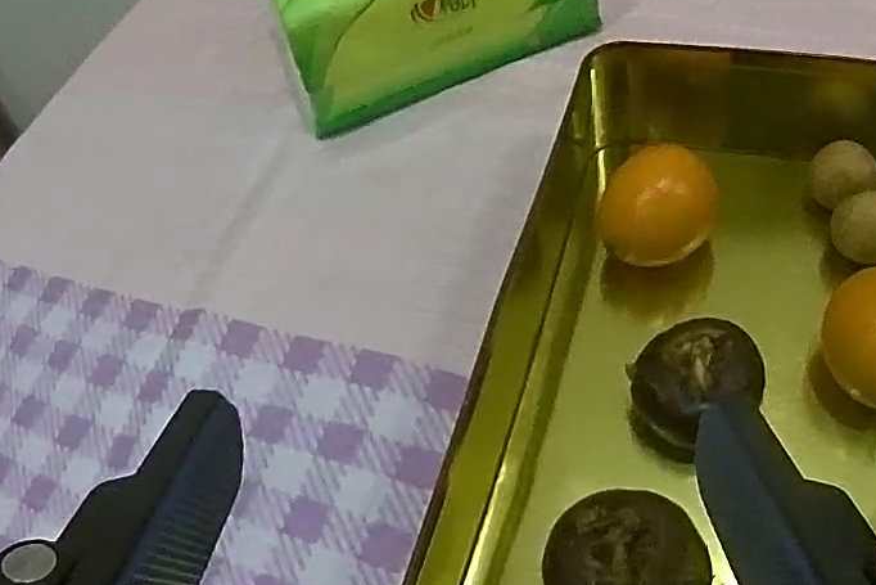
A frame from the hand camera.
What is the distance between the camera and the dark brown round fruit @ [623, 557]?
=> 168 millimeters
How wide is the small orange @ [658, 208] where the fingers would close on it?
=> 38 millimeters
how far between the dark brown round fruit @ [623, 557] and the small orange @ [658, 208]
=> 105 millimeters
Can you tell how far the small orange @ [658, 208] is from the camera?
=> 234 millimeters
